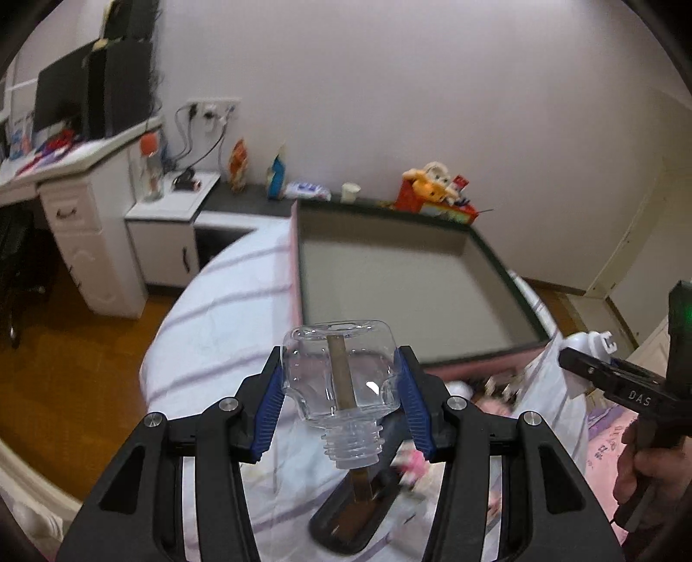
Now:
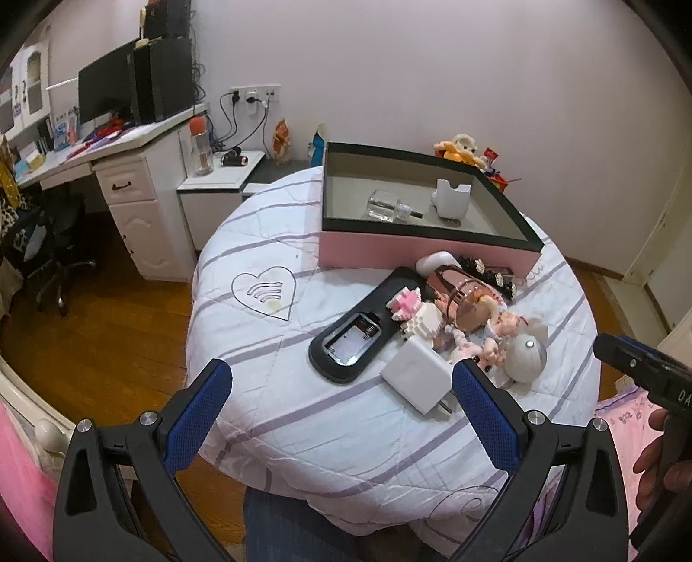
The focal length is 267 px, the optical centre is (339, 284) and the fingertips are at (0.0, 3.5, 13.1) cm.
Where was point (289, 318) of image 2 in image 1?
[277, 487]
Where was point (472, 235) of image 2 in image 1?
[484, 356]
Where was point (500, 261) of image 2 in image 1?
[506, 366]
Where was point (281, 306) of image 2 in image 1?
[263, 474]
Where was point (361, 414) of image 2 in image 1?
out of view
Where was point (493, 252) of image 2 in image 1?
[502, 362]
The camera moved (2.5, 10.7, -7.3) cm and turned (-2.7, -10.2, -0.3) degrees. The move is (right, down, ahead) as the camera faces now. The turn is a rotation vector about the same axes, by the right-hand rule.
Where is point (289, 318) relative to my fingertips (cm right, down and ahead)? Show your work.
Same point in image 1: (277, 487)
Lens distortion: too large to triangulate
Depth by eye ≈ 22.9 cm
Right of the camera = (x - centre x) × depth / focal length = (289 - 339) × 22.9 / 267 = -4.3 cm
Down from the camera = (y - centre y) × depth / focal length = (318 - 284) × 22.9 / 267 = 2.9 cm
Offset = (right, down, depth) - fingertips = (-4.3, 2.9, 22.9) - (0.0, 3.5, 13.1) = (-4.3, -0.6, 9.8) cm
Would closing now pinch that exact spot? no
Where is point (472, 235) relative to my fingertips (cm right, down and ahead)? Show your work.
Same point in image 1: (484, 356)
Lens distortion: too large to triangulate
Depth by eye ≈ 25.6 cm
Right of the camera ≈ 14.2 cm
Down from the camera ≈ -5.2 cm
Offset = (right, down, depth) - fingertips = (14.2, -5.2, 25.6) - (0.0, 3.5, 13.1) = (14.2, -8.7, 12.5) cm
Would closing now pinch that exact spot? no
